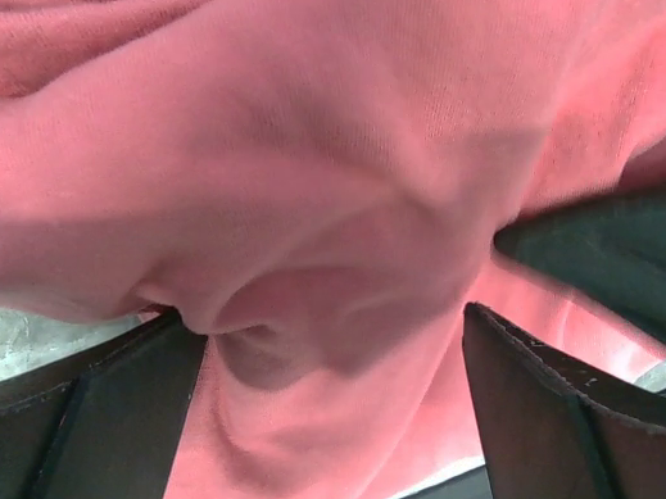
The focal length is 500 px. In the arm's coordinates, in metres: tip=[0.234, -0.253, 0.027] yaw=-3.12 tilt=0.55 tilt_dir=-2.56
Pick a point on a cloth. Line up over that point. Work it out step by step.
Cloth: pixel (279, 140)
Where the gripper would land: (329, 311)
Error right in the picture ≈ -0.015 m
Error up in the picture ≈ 0.059 m
Picture right, in the arm's axes = (cos(yaw), sin(yaw)) = (cos(-3.12), sin(-3.12)) = (-1.000, -0.022)
Picture up, in the arm's axes = (-sin(yaw), cos(yaw)) = (0.022, -1.000)
Move = error right × picture right + error up × picture up = -0.015 × (-1.000, -0.022) + 0.059 × (0.022, -1.000) = (0.016, -0.059) m
Target = tip + move = (0.234, -0.253) + (0.016, -0.059) = (0.250, -0.312) m
Length of the move = √(0.016² + (-0.059)²) = 0.061 m
Lined up before the move (within 0.02 m)? 0.061 ≥ 0.02, so no
